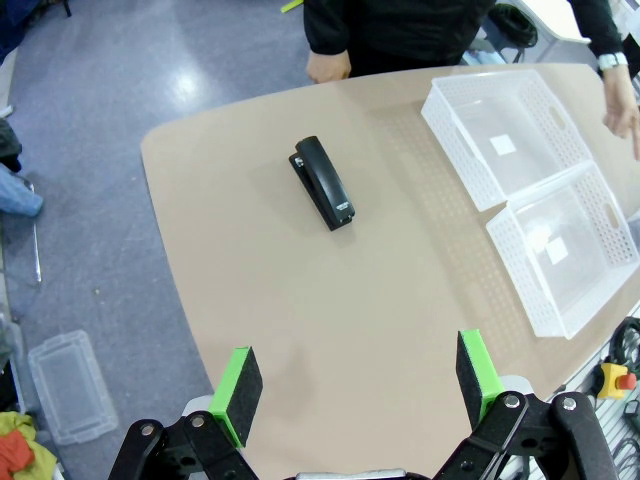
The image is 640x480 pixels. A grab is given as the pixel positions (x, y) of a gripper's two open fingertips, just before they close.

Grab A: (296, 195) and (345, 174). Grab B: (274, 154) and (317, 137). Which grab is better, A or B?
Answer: A

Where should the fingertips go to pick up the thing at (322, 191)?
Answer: [[298, 194], [342, 172]]

